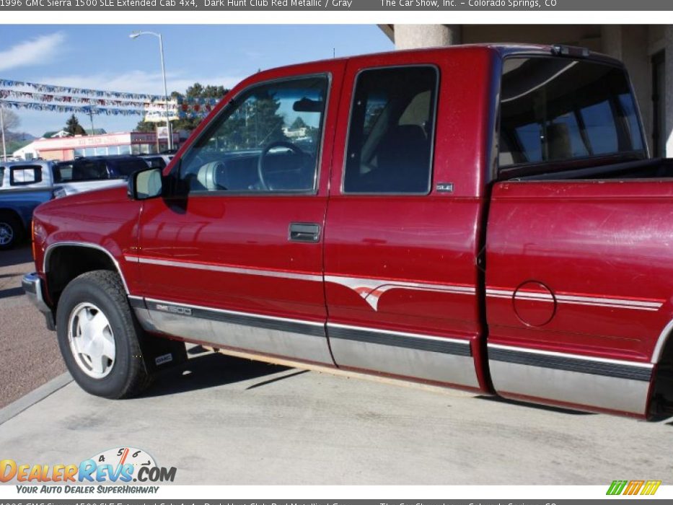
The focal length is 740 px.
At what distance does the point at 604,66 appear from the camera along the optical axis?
179 inches

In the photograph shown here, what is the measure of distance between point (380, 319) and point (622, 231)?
4.03 feet

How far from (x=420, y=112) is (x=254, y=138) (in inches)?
44.4

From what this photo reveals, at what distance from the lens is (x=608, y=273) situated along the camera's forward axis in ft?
9.52

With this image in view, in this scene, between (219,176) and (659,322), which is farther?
(219,176)

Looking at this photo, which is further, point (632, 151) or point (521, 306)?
point (632, 151)

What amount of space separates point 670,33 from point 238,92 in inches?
296

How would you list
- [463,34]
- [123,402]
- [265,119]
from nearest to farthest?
[265,119]
[123,402]
[463,34]

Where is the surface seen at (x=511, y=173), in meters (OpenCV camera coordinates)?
(0.84, -0.38, 3.54)

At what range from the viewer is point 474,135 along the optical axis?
11.0ft

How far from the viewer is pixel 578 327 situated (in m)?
3.03

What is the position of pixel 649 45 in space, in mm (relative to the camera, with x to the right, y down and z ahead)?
(4807, -3184, 11365)

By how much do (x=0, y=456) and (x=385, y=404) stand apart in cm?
234

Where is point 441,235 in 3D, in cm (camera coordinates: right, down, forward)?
(47, -8, 332)

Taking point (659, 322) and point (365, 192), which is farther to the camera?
point (365, 192)

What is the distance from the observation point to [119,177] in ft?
55.0

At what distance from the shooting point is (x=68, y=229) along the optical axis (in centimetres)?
492

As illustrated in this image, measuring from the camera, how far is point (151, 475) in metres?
3.96

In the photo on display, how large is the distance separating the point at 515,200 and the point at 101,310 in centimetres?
294

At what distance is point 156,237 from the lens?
4.44m

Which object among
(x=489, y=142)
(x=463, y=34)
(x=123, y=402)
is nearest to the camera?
(x=489, y=142)

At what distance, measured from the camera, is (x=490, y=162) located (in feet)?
10.9

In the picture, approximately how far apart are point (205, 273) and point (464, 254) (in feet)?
5.40
